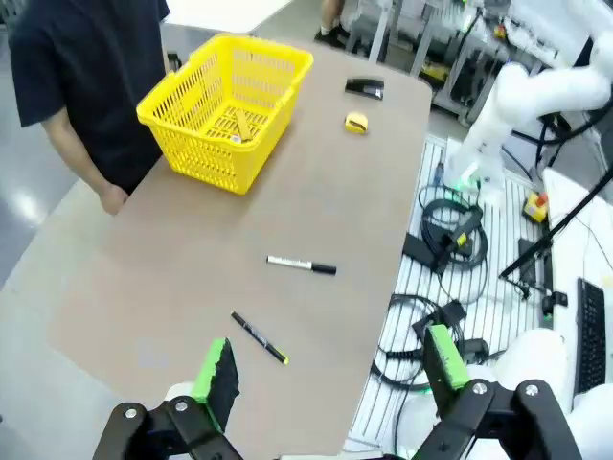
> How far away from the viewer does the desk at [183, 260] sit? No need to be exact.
65 cm
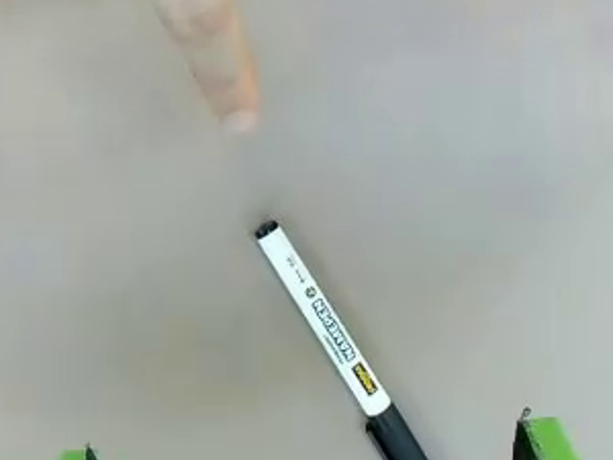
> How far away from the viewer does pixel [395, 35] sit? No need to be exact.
27 cm
